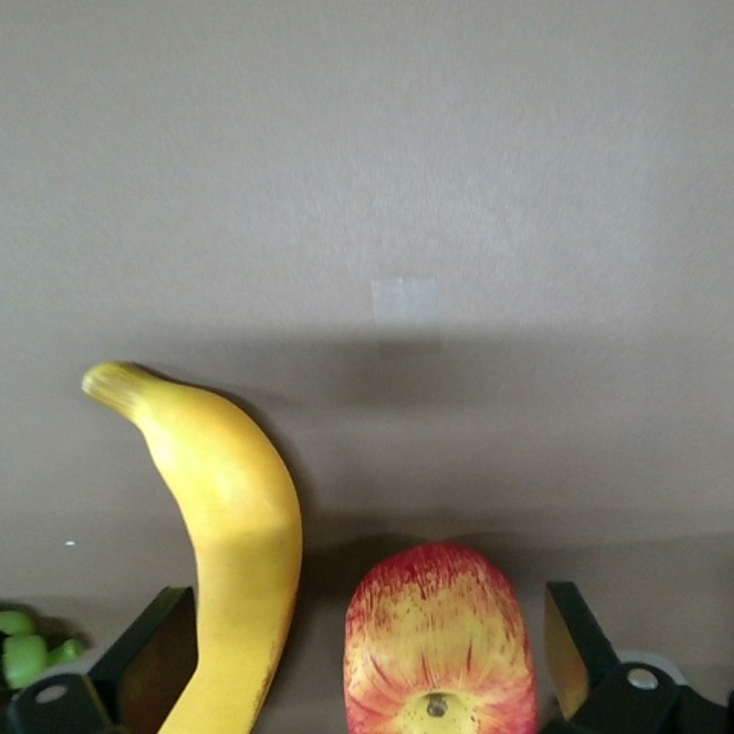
To pass between the apple and the banana without going around either, which side of the apple should the fingers skim past, right or left?

Left.

Which side of the banana would I tap, left or right as seen in the image, to move it farther from the apple?

Right.

Which side of the photo, bottom or top, should a crop start from so that the banana disappears before the apple?

Top.

Taking the top-left corner as the origin, which would have the minimum y pixel coordinate, the apple or the banana?

The banana.

